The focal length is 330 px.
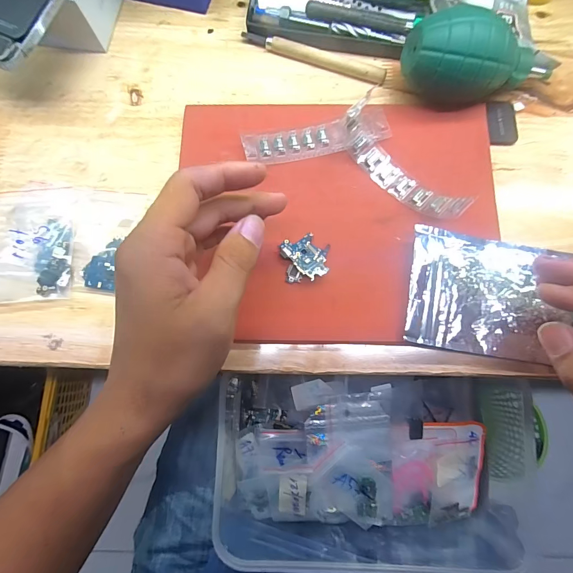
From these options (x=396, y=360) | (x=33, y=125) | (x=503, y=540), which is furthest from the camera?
(x=503, y=540)

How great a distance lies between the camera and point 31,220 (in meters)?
0.254

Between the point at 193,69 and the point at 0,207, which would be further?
the point at 193,69

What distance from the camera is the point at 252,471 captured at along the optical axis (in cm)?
30.1

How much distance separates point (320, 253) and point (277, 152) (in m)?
0.091

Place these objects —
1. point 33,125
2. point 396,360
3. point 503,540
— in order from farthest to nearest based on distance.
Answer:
point 503,540
point 33,125
point 396,360

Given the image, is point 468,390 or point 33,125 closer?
point 33,125

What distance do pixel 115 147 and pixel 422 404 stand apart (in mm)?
351

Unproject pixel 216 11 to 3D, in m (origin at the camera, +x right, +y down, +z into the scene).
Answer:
(-0.065, -0.253, 0.302)

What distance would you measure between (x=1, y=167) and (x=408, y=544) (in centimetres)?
48.1

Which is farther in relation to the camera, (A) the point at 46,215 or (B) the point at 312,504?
(B) the point at 312,504

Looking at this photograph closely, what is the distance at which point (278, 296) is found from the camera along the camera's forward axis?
24.0 centimetres

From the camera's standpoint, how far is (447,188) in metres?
0.259

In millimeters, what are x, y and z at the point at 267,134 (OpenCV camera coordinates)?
(-15, -121, 262)

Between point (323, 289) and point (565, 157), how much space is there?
0.226 meters

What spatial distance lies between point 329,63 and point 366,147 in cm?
8.8

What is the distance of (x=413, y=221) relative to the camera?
24.5 centimetres

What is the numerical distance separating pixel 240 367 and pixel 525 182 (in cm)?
26.7

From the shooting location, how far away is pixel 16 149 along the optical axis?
0.272 metres

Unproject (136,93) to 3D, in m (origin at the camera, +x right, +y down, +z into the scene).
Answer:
(-0.130, -0.167, 0.284)

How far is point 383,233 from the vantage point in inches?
9.80

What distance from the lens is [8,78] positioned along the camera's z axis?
0.926ft

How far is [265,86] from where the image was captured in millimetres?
284
